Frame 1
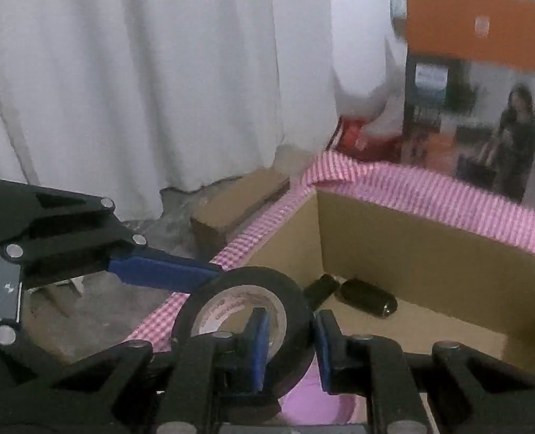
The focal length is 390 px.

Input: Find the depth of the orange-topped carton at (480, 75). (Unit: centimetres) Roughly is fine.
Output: 91 cm.
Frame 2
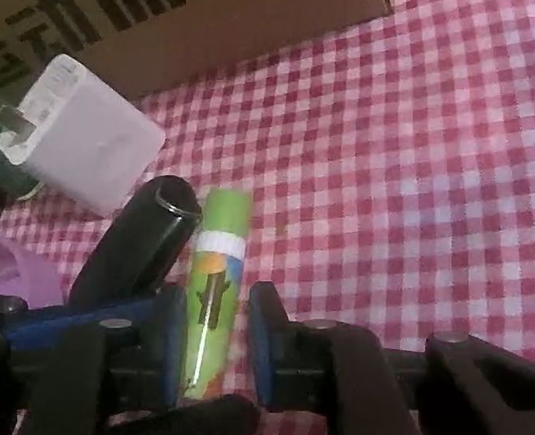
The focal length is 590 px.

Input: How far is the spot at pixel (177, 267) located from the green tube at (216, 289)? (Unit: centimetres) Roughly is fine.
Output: 4 cm.
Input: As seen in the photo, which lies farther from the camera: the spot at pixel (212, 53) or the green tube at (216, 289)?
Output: The spot at pixel (212, 53).
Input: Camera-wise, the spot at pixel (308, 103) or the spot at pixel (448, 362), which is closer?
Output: The spot at pixel (448, 362).
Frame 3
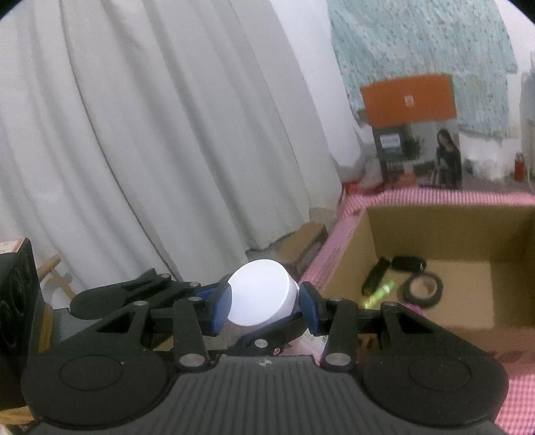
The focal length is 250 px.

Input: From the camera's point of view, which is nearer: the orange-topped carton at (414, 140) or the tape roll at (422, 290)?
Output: The tape roll.
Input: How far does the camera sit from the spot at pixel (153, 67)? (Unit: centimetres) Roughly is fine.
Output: 87 cm.
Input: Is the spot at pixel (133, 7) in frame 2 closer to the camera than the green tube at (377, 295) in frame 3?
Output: Yes.
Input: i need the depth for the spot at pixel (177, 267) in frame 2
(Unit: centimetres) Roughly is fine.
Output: 20 cm.
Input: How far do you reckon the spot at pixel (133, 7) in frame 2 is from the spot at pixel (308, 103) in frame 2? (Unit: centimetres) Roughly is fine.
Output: 7 cm.
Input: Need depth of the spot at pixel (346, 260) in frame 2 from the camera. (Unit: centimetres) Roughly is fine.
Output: 17 cm.
